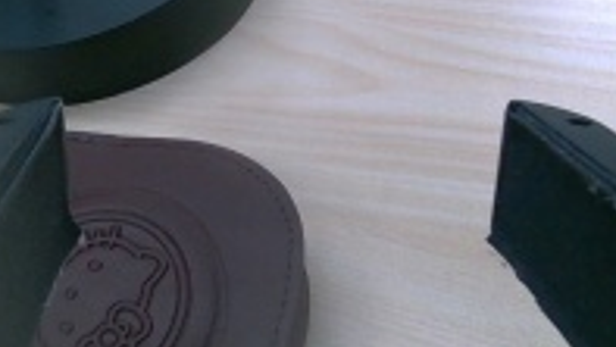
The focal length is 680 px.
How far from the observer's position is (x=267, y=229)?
0.171 metres

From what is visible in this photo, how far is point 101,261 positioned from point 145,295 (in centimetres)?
1.5

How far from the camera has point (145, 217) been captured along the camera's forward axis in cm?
17.4

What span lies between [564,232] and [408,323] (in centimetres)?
9.7

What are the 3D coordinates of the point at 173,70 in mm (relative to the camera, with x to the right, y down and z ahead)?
(-50, -38, 244)

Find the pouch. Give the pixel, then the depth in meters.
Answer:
(186, 289), 0.162 meters

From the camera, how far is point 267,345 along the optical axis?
0.505 ft

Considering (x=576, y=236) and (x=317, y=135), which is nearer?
(x=576, y=236)

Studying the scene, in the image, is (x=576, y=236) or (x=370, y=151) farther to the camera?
(x=370, y=151)

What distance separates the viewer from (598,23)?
0.238m

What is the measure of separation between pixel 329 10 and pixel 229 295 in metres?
0.134

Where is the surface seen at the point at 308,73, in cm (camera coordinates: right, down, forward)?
(-0.1, -3.5, 23.7)

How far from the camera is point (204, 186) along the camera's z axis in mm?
179

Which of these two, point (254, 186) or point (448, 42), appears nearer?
point (254, 186)

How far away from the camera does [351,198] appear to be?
0.205 metres

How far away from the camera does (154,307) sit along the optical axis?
0.160m

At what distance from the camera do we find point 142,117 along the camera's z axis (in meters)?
0.232
